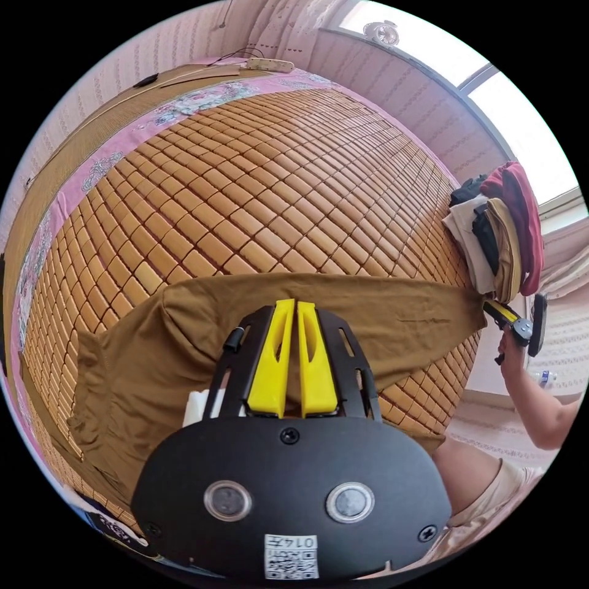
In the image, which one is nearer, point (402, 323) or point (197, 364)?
point (197, 364)

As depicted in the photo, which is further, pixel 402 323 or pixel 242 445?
pixel 402 323

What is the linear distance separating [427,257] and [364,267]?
201 millimetres

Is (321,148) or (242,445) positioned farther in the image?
(321,148)

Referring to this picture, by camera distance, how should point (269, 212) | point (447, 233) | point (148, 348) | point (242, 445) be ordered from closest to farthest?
point (242, 445) < point (148, 348) < point (269, 212) < point (447, 233)

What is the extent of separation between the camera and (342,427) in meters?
0.048

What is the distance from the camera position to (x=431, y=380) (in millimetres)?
281

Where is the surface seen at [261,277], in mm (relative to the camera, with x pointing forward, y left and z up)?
(218, 47, 31)

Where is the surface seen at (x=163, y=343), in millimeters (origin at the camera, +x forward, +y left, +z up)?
(177, 170, -54)

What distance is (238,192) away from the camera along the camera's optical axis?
23.6 centimetres

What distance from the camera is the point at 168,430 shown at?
0.160 meters

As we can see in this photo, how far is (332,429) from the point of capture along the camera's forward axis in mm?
48

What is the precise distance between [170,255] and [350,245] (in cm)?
27.5

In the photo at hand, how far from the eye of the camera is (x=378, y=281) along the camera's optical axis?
262 mm

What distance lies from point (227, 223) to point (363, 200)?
0.259 metres

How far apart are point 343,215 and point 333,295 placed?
150mm

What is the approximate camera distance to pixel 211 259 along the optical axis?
21.2 cm

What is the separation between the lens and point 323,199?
273mm

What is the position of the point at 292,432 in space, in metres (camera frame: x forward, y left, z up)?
(0.048, 0.002, -0.044)

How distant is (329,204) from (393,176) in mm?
267

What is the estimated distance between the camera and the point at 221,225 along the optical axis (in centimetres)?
22.2

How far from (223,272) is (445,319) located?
1.457 ft

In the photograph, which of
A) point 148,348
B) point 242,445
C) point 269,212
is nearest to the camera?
point 242,445
